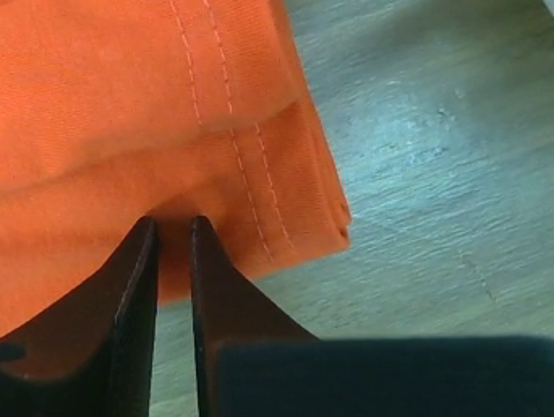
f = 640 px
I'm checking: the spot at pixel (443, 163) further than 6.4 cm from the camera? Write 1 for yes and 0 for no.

1

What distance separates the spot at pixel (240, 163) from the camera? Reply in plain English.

Maybe 14 cm.

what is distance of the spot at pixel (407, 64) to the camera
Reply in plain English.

Approximately 14 cm.

